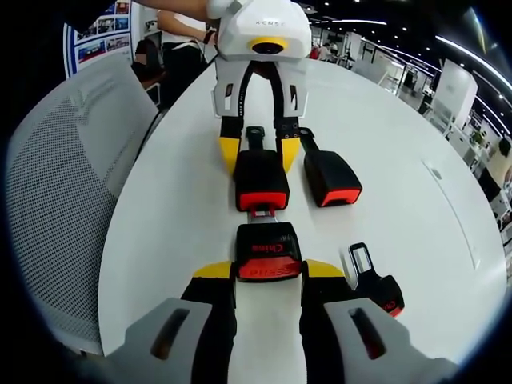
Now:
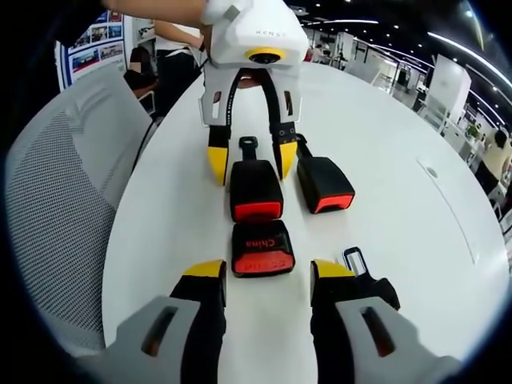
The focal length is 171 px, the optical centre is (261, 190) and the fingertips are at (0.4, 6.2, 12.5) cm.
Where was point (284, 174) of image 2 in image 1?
[286, 168]
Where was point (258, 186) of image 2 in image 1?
[264, 176]
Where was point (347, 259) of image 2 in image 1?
[353, 254]
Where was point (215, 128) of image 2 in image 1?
[227, 119]
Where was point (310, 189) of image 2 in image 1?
[317, 182]
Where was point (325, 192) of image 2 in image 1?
[332, 185]
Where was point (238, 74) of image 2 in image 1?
[248, 68]
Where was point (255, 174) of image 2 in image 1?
[261, 163]
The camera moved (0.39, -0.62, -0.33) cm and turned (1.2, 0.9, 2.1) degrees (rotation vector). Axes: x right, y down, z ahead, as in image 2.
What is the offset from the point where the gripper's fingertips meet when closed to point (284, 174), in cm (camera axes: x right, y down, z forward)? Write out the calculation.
Same point in image 1: (286, 168)
Lens distortion: small
With the camera's turn undone = (286, 168) rotated by (-1.2, -0.9, -2.1) degrees = (282, 171)
Shift in y = 171 - 174 = -3 px, too small to triangulate
Estimated depth: about 19.8 cm
Right of the camera = (x - centre x) * depth / focal length = (284 - 261) * 19.8 / 171 = 2.7 cm
Down from the camera = (y - centre y) * depth / focal length = (174 - 190) * 19.8 / 171 = -1.9 cm
Offset = (right, down, depth) - fingertips = (2.7, -1.9, 19.8) - (0.4, 6.2, 12.5) = (2.3, -8.1, 7.3) cm
Between the fingers? no
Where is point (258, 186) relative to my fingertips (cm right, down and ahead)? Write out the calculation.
Same point in image 1: (264, 176)
Lens distortion: small
With the camera's turn undone = (264, 176) rotated by (-1.2, -0.9, -2.1) degrees = (261, 180)
Shift in y = 180 - 186 = -6 px, too small to triangulate
Estimated depth: about 16.3 cm
Right of the camera = (x - centre x) * depth / focal length = (258 - 261) * 16.3 / 171 = -0.3 cm
Down from the camera = (y - centre y) * depth / focal length = (186 - 190) * 16.3 / 171 = -0.4 cm
Offset = (right, down, depth) - fingertips = (-0.3, -0.4, 16.3) - (0.4, 6.2, 12.5) = (-0.7, -6.6, 3.8) cm
Between the fingers? no
